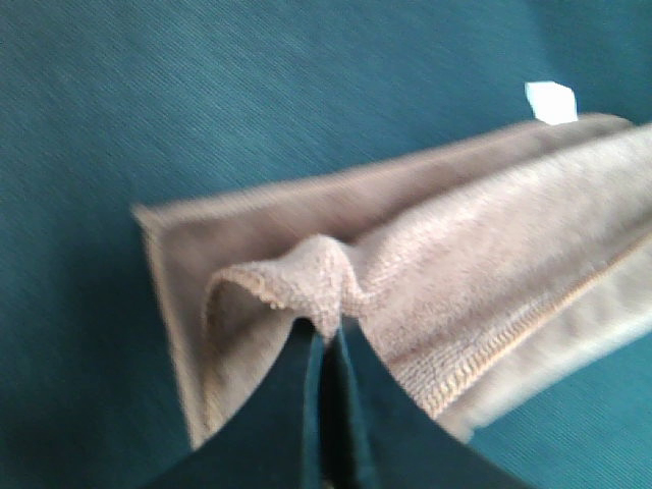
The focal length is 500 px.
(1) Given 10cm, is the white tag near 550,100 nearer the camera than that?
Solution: No
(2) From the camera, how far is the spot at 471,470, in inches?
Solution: It's roughly 2.4in from the lens.
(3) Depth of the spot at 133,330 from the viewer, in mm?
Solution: Looks like 191mm.
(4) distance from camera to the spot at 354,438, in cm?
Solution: About 7.2cm from the camera.
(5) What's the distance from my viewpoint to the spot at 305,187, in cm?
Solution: Approximately 23.7cm.
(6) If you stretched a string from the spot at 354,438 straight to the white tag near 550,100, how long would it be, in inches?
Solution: Around 12.3in, point to point.
